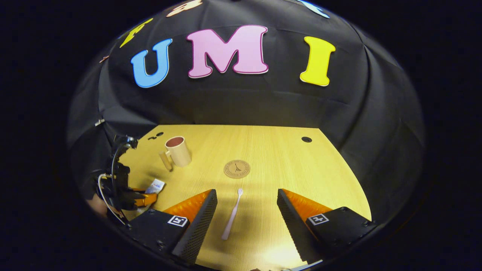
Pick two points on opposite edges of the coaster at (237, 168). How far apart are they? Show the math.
True size ≈ 8.9 cm
Edges: (223, 169), (250, 169)
Apparent size = 250 - 223 = 27 px
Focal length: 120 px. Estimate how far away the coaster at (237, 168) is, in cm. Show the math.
Distance = focal length · true size / apparent size = 120 · 8.9 / 27 = 39.6 cm
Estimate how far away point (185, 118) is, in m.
0.660
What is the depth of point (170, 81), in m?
0.473
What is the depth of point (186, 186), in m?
0.323
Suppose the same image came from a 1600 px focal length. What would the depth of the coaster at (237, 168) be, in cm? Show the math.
Distance = focal length · true size / apparent size = 1600 · 8.9 / 27 = 527.4 cm
